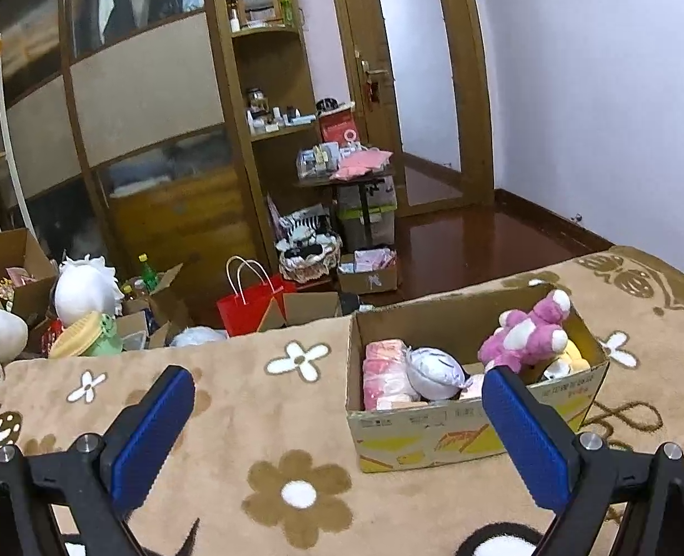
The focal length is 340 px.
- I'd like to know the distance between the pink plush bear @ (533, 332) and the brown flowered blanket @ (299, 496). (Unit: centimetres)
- That's roughly 27.1 centimetres.
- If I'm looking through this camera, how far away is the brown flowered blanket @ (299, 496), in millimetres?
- Looks like 290 millimetres.
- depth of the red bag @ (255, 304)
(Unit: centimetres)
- I'd say 92.7 centimetres.
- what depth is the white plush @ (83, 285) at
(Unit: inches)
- It's roughly 30.6 inches from the lens.
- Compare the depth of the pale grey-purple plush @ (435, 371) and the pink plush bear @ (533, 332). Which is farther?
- That's the pale grey-purple plush.
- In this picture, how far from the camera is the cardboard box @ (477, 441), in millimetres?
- Somewhere near 273 millimetres.
